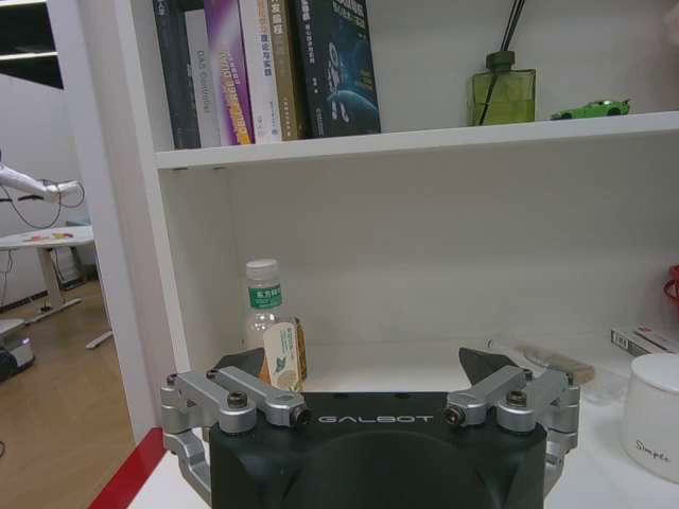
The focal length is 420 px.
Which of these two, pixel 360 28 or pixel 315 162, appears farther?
pixel 315 162

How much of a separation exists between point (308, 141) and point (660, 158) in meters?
0.577

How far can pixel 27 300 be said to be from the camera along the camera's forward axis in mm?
3815

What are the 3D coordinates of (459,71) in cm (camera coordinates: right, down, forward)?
(18.5, -29.5, 64.7)

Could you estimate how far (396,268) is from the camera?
2.375 ft

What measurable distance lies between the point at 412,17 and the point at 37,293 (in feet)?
14.652

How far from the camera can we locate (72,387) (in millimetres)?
2288

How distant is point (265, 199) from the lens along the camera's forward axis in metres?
0.711

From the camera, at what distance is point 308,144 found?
0.462 m

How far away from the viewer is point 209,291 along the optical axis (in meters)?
0.600

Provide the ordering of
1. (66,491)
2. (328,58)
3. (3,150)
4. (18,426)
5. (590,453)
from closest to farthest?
1. (590,453)
2. (328,58)
3. (66,491)
4. (18,426)
5. (3,150)

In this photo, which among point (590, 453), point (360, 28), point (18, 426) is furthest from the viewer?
point (18, 426)

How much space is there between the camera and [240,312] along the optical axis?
0.728 metres

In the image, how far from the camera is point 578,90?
643 mm

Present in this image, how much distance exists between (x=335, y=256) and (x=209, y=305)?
232 mm

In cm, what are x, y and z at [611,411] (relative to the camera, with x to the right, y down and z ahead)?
(32.7, 18.3, 50.1)

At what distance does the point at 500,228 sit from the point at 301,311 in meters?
0.370

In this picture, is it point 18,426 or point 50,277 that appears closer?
point 18,426

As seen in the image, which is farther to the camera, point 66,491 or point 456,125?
point 66,491

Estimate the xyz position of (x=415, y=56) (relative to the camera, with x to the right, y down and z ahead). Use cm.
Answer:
(11.5, -31.8, 64.5)

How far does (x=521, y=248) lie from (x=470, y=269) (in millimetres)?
91

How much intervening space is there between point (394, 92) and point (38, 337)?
11.403ft

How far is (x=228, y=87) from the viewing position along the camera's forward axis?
511 mm
